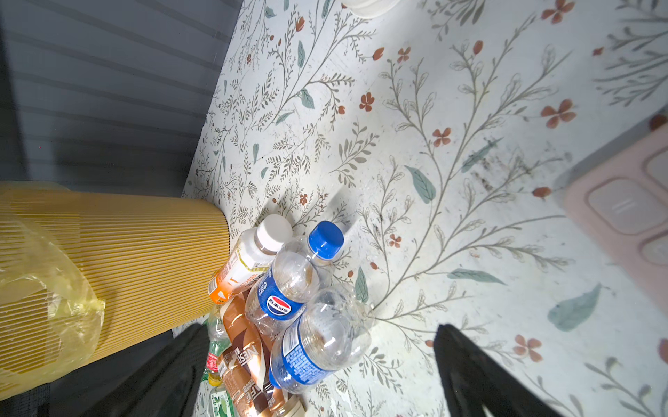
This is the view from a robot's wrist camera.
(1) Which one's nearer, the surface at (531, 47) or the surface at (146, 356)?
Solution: the surface at (531, 47)
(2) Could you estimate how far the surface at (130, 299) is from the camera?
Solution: 33.4 cm
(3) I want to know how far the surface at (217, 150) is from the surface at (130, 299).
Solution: 27.8 cm
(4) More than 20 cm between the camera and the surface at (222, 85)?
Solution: yes
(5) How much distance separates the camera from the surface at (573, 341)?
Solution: 13.1 cm
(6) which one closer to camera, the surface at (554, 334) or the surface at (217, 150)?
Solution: the surface at (554, 334)
